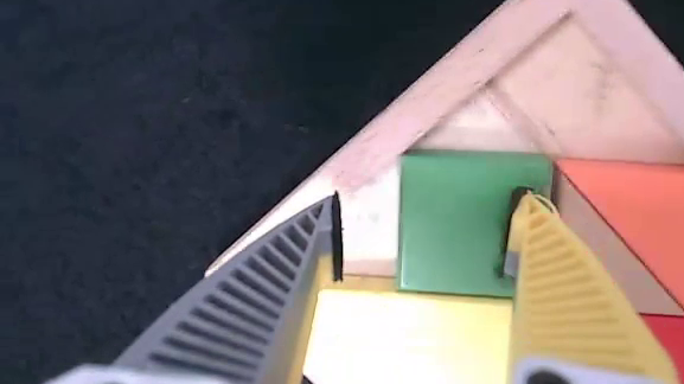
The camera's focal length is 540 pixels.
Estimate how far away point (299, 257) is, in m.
0.103
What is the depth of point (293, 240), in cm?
11.0
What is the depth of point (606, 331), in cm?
8.5
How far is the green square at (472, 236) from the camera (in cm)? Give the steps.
Actual span ≈ 3.6 cm
Edges: (470, 295), (477, 151)
Apparent span = sqrt((477 - 470)^2 + (295 - 151)^2) = 144 px
Distance = focal length * actual span / apparent span = 540 * 3.6 / 144 = 13.5 cm
